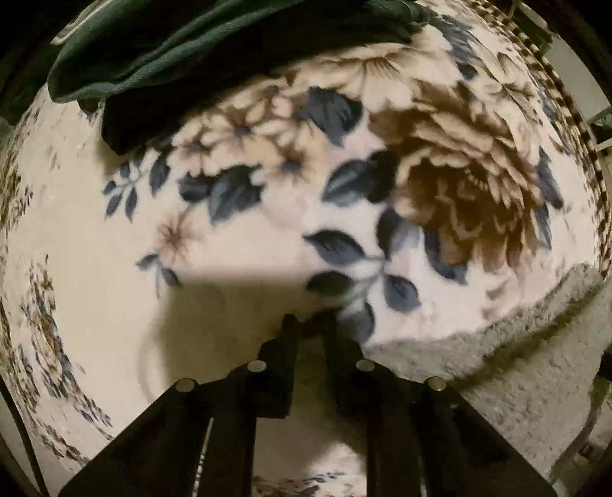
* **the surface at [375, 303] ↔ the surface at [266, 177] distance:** 9 cm.
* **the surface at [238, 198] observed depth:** 12 cm.
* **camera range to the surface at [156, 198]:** 12 cm.
